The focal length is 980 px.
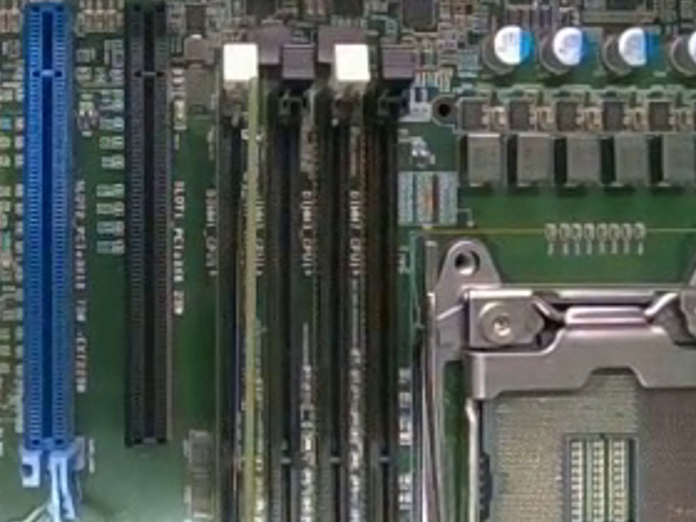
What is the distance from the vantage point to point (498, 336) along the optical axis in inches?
8.37

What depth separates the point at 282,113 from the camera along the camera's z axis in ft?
0.666

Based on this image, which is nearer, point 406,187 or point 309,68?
point 309,68

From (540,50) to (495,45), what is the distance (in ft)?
0.044

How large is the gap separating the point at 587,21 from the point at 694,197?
4.5cm

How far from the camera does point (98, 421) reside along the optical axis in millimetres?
203

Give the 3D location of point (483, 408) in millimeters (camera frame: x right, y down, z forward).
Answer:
(28, 31, 214)

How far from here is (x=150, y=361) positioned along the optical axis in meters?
0.203

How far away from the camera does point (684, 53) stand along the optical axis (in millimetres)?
219

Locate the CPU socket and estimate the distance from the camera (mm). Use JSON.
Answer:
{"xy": [602, 476], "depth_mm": 220}

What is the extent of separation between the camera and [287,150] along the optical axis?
206 mm

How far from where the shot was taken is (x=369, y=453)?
0.695 feet

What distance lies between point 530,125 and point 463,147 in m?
0.015

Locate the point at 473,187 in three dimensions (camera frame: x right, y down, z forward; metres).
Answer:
(0.026, -0.016, 0.216)

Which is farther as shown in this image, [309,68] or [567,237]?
[567,237]

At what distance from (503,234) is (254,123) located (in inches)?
2.39

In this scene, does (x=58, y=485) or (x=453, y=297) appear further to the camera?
(x=453, y=297)

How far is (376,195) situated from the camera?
21.0 centimetres
